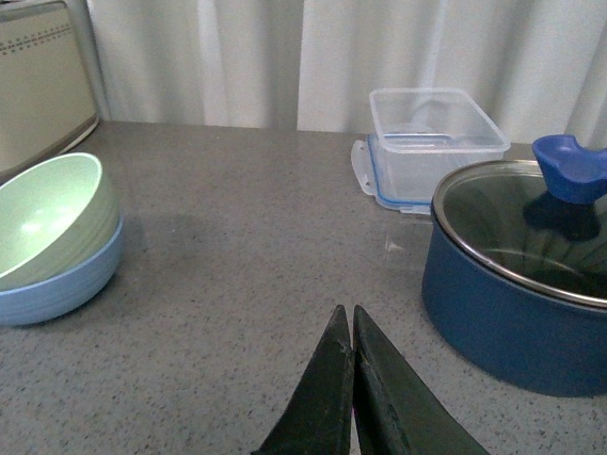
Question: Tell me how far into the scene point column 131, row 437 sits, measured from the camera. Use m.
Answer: The depth of point column 131, row 437 is 0.24 m.

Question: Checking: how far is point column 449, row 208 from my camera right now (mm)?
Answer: The range from the camera to point column 449, row 208 is 281 mm.

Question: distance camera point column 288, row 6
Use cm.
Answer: The distance between the lens and point column 288, row 6 is 57 cm.

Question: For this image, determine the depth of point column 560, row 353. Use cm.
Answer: In camera coordinates, point column 560, row 353 has a depth of 24 cm.

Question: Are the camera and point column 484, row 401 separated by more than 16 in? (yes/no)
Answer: No

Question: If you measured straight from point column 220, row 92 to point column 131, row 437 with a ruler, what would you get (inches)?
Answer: distance from point column 220, row 92 to point column 131, row 437 is roughly 20 in

